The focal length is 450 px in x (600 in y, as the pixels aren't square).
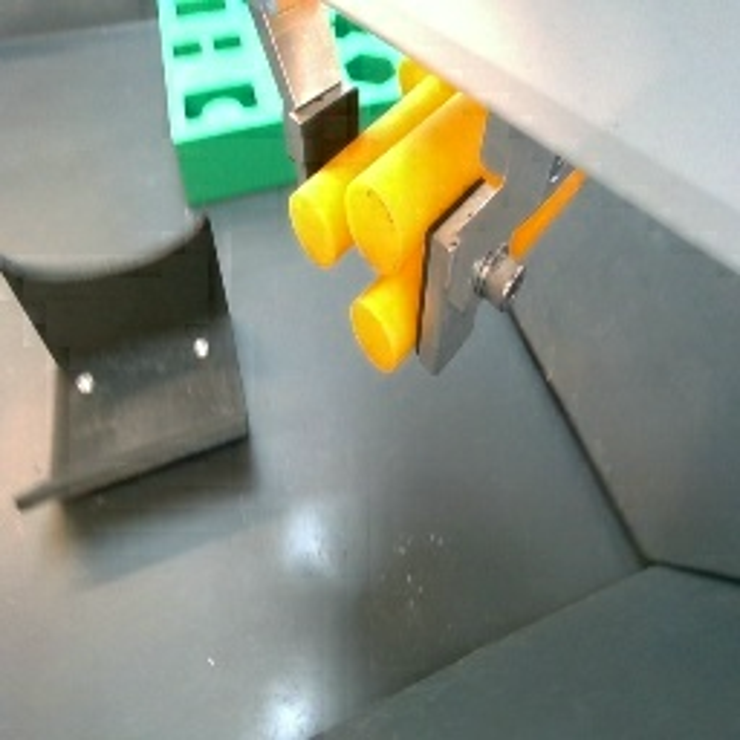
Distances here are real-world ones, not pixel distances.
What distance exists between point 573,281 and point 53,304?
34.3 centimetres

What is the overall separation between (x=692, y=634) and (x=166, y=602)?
26.3 cm

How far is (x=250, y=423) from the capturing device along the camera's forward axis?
0.30 metres

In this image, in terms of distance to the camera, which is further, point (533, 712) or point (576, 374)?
point (576, 374)

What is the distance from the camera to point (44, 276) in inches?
10.60

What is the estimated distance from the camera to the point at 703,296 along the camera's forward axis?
25.4 centimetres

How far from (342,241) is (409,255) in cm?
2.3

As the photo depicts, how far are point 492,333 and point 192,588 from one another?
24.1cm

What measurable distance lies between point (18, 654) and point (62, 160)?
0.34 meters

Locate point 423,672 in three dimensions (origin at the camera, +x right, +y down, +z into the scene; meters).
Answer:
(0.032, 0.118, 0.233)

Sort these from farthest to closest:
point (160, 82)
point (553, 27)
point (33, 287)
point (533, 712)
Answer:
point (160, 82) → point (33, 287) → point (533, 712) → point (553, 27)

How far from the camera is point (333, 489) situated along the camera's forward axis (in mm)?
279

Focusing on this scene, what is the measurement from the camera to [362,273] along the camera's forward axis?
0.37 m

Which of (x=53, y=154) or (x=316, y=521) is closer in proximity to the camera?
(x=316, y=521)

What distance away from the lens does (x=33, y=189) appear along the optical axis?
1.333 ft

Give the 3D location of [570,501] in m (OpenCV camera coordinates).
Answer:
(0.130, 0.061, 0.279)

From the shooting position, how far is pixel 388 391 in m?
0.32

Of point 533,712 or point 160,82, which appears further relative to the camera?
point 160,82

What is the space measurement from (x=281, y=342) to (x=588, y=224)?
0.23 meters

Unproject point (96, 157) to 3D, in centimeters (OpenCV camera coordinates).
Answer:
(-25.6, -15.4, 43.2)

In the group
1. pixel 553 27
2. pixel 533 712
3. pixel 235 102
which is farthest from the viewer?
pixel 235 102

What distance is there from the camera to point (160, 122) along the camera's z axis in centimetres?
46.2

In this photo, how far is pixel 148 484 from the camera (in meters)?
0.28
